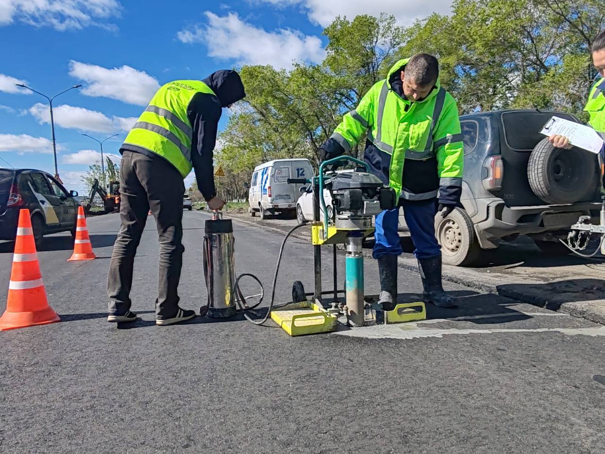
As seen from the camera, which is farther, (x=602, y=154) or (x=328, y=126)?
(x=328, y=126)

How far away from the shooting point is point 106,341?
10.7 ft

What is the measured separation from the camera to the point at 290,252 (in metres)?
7.98

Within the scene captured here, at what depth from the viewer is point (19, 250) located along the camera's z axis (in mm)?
3984

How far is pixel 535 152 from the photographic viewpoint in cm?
518

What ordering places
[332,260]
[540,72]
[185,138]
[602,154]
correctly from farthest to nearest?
[540,72] > [332,260] > [602,154] > [185,138]

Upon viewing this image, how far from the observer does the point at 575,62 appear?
1612 centimetres

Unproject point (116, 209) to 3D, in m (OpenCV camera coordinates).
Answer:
(-15.48, -1.44, 38.38)

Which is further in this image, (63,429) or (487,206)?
(487,206)

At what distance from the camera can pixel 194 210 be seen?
4269 cm

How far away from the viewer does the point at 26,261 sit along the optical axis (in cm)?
398

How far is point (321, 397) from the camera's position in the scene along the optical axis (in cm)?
228

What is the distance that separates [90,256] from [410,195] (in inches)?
246

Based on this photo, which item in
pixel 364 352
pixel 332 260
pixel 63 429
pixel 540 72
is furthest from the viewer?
pixel 540 72

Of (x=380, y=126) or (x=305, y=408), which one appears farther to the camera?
(x=380, y=126)

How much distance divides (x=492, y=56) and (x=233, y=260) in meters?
21.7

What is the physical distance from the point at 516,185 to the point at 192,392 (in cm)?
443

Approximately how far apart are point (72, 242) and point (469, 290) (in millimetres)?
9880

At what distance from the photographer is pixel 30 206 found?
9438 mm

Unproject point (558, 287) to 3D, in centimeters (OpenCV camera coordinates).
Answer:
(248, 59, 445)

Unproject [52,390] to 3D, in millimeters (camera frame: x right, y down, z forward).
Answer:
(-1326, 867, 2441)

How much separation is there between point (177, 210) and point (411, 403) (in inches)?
88.3

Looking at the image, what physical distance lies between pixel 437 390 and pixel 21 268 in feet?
11.5
